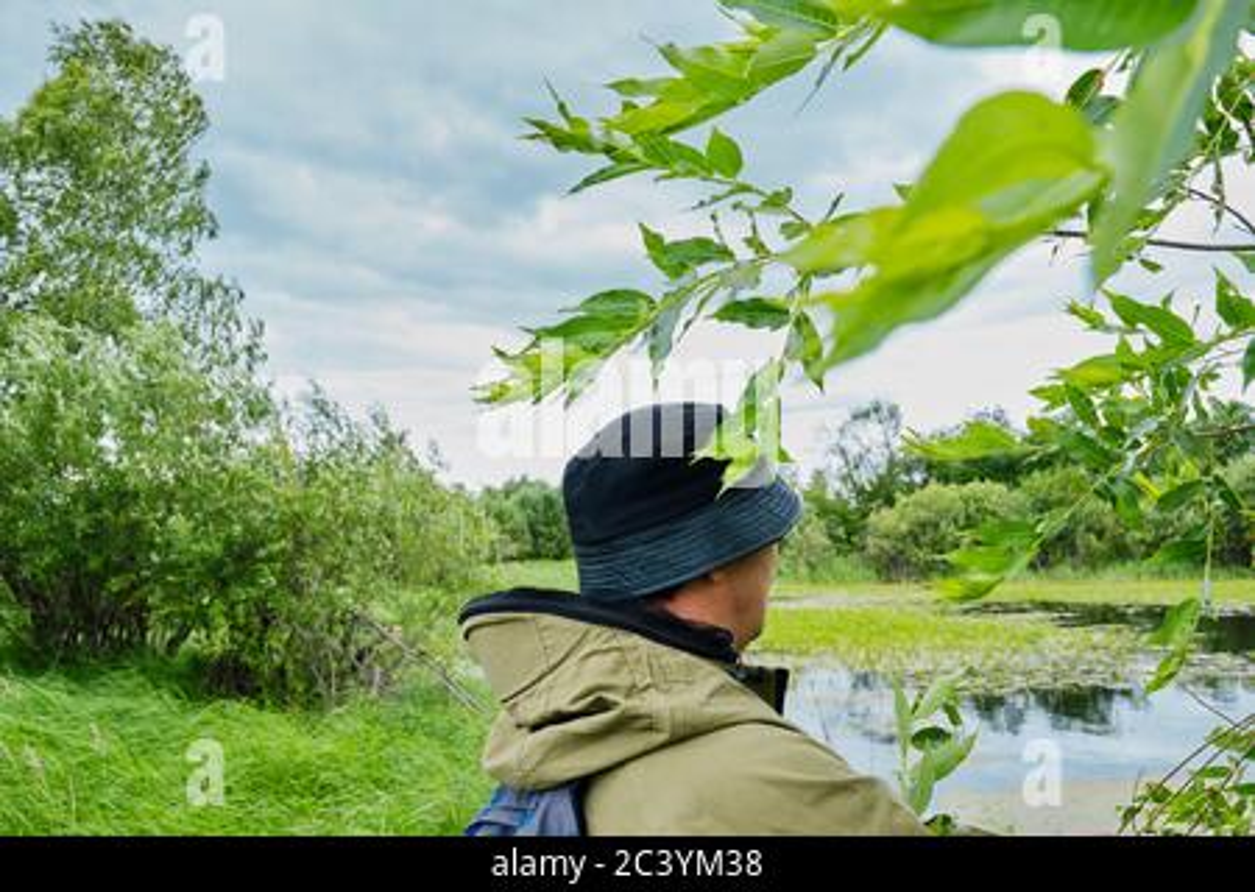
How far is the green hooded jacket from me, looking through this camera, in meters? Answer in JSON.

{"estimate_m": 2.28}

So how far away from us is the man in this picture, in meters? Answer in JSON.

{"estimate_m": 2.38}

Checking: how far is the navy bucket hat from my camera right now, in meters? Answer in JSON.

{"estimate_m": 2.52}

camera to the jacket hood distance pls
Use meters. Answer in JSON.

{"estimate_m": 2.34}

How far into the scene is pixel column 910, row 263, counting from the camera, in meters? Answer in JSON.

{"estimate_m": 1.05}

